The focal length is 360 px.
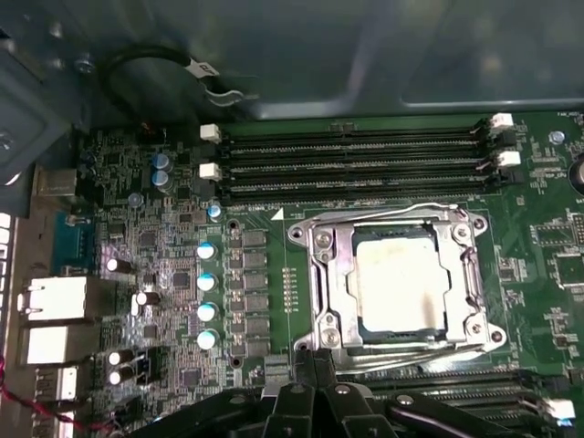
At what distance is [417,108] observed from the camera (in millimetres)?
196

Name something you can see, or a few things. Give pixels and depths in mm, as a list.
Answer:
- motherboard [164,273]: 180 mm
- socket [318,283]: 177 mm

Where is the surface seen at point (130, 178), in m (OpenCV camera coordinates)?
(-0.084, -0.024, 0.190)

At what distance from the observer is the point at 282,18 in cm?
13.2

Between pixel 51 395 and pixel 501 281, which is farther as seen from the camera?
pixel 501 281

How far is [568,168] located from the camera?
0.196 metres

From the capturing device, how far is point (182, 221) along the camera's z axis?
185mm

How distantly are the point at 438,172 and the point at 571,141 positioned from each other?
0.266 feet

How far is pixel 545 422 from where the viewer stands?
0.158 meters

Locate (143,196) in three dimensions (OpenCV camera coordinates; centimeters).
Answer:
(-7.6, -1.4, 18.7)

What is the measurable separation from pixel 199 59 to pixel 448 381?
0.185m

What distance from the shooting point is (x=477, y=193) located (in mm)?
190

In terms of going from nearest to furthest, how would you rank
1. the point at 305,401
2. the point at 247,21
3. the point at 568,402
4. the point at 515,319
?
the point at 305,401 < the point at 247,21 < the point at 568,402 < the point at 515,319

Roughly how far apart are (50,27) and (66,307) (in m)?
0.105

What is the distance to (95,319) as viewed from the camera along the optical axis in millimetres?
167

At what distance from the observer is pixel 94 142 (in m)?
0.194

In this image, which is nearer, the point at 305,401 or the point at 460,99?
the point at 305,401

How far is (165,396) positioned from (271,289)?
70mm
